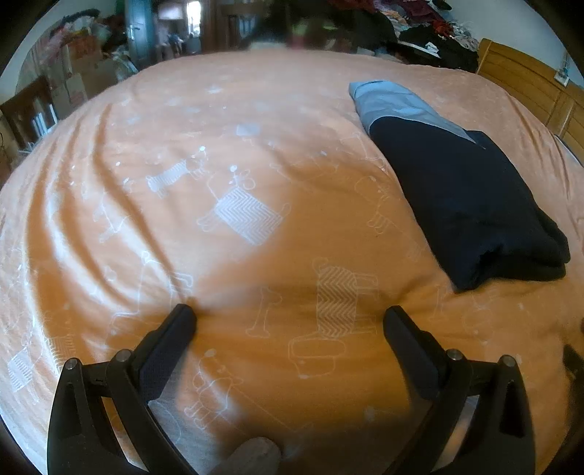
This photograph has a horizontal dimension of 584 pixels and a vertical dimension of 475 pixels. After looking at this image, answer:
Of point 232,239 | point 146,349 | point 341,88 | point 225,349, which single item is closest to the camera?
point 146,349

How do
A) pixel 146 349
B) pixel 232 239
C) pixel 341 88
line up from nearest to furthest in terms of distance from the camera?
1. pixel 146 349
2. pixel 232 239
3. pixel 341 88

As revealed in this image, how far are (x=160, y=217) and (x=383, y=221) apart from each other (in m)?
0.132

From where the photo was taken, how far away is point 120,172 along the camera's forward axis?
0.149 metres

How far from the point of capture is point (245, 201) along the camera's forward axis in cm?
12.8

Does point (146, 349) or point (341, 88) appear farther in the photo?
point (341, 88)

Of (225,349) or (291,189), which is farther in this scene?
(291,189)

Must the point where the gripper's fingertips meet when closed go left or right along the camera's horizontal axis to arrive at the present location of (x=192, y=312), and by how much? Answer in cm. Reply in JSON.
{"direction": "left", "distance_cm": 4.2}

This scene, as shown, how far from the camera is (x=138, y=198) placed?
0.129 metres

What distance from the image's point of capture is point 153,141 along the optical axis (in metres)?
0.180

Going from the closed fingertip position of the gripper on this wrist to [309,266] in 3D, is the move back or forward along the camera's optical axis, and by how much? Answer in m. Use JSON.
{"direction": "back", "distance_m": 0.025}

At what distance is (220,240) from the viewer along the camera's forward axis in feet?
0.368

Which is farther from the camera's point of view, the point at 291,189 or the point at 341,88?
the point at 341,88

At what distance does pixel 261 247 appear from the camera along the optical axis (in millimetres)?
110

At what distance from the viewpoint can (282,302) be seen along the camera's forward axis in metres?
0.098

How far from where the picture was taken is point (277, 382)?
0.256ft

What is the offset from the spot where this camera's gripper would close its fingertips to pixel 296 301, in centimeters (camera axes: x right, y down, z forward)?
(0.3, -0.8, -3.2)

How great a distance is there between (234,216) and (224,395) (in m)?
0.090

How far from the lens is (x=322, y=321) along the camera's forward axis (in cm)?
9.4

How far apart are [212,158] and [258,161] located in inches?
1.45

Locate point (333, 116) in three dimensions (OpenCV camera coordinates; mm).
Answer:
(48, -140, 222)

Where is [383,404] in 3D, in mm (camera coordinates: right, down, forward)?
(40, 70, 72)

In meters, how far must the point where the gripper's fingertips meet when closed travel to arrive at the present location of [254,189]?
0.070

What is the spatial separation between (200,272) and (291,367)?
6.0cm

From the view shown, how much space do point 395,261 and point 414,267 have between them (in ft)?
0.040

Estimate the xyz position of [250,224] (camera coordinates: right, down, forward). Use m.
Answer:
(-0.021, -0.009, 0.118)

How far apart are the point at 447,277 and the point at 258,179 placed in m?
0.131
